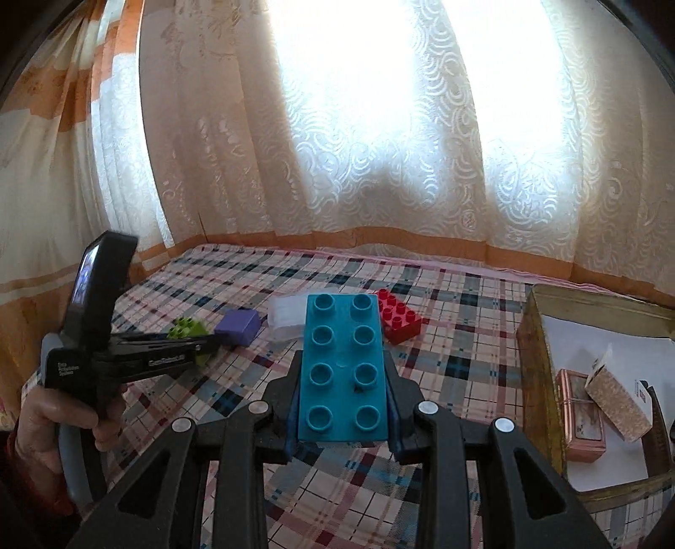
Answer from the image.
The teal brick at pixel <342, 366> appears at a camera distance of 94 millimeters.
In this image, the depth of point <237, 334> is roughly 239 millimeters.
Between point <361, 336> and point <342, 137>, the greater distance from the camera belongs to point <342, 137>.
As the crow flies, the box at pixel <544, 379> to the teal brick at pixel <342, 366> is 138 millimeters.
